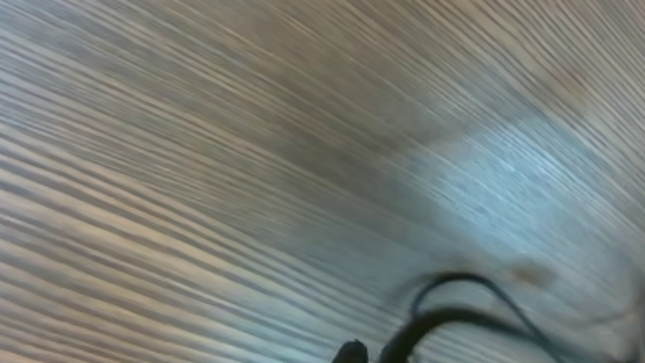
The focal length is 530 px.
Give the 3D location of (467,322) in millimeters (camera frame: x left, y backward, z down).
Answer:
(-83, -295, 81)

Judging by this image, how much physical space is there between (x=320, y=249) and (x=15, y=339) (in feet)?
0.419

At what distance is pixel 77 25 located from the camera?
0.594ft

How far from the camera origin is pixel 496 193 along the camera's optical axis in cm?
25.9

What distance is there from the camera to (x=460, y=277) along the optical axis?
0.911 feet

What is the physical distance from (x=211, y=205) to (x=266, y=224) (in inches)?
0.98

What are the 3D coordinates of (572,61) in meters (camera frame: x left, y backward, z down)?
(-0.117, -0.237, -0.056)

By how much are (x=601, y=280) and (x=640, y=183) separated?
0.219ft

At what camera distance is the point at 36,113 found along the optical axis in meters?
0.190

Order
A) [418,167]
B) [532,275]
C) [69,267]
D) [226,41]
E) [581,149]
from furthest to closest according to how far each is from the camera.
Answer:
[532,275] > [581,149] > [418,167] > [69,267] > [226,41]

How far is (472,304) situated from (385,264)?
0.067m

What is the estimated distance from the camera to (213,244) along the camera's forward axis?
0.230m

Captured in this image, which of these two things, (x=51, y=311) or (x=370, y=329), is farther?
(x=370, y=329)

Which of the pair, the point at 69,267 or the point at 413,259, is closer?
the point at 69,267

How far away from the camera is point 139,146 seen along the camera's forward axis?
0.669ft

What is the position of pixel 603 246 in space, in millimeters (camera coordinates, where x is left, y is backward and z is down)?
(-167, -300, 39)

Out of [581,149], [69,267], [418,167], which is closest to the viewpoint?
[69,267]

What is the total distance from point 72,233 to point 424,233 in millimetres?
152

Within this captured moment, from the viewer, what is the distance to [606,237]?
0.975 ft

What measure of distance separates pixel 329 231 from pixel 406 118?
6.2 centimetres

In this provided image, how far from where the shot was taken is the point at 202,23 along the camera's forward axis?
0.624ft

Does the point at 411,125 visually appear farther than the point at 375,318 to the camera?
No

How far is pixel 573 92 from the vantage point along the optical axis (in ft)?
0.805
